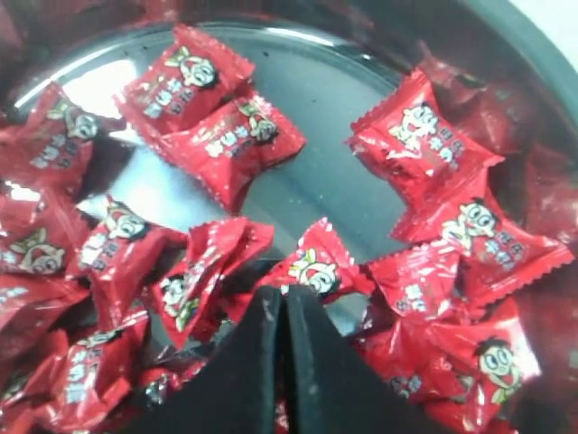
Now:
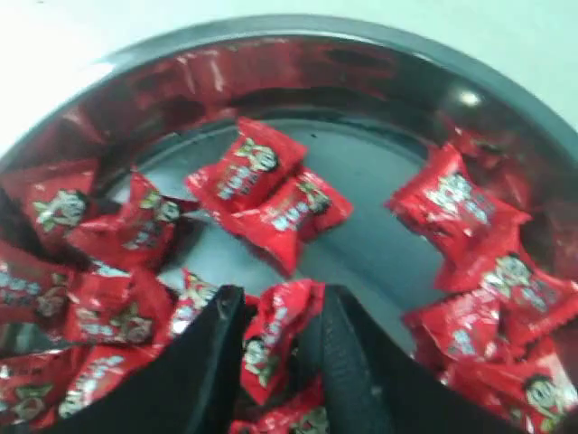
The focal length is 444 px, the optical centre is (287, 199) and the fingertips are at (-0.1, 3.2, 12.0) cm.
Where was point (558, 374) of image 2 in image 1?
[518, 341]
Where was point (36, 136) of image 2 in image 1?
out of view
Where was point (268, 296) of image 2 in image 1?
[199, 234]
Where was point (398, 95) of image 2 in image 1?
[369, 12]
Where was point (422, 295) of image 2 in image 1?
[376, 242]
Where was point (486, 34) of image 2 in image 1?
out of view
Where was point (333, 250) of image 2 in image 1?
[280, 185]
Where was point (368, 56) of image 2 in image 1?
out of view
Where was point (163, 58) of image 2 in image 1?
out of view
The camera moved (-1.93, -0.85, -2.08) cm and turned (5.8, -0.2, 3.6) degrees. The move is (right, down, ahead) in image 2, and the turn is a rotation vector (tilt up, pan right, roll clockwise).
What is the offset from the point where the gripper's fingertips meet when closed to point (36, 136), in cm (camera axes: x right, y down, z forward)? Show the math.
In image 1: out of view, so can't triangulate
Depth ~ 13.9 cm
Right of the camera = (x - centre x) * depth / focal length = (36 - 287) * 13.9 / 444 = -7.9 cm
Down from the camera = (y - centre y) * depth / focal length = (136 - 199) * 13.9 / 444 = -2.0 cm
Offset = (right, down, depth) - fingertips = (-7.9, -2.0, 13.9) - (-0.1, 3.2, 12.0) = (-7.8, -5.2, 1.9) cm
Between the fingers? no
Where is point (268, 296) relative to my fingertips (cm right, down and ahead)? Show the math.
In image 1: (199, 234)
Lens distortion: small
With the camera's turn undone = (199, 234) rotated by (-5.8, 0.2, -3.6) degrees = (203, 285)
Parallax in x = 203 - 268 = -65 px
Pixels from centre = 203 - 287 = -84 px
Depth = (focal length * move right - pixels from centre * move ahead) / parallax = (444 * (-1.93) - (-84) * (-2.08)) / (-65) = (-856.92 - 174.72) / (-65) = -1031.64 / (-65) = 15.9 cm
Right of the camera = (x - centre x) * depth / focal length = (268 - 287) * 15.9 / 444 = -0.7 cm
Down from the camera = (y - centre y) * depth / focal length = (296 - 199) * 15.9 / 444 = 3.5 cm
Offset = (right, down, depth) - fingertips = (-0.7, 3.5, 15.9) - (-0.1, 3.2, 12.0) = (-0.6, 0.3, 3.9) cm
Between the fingers? no
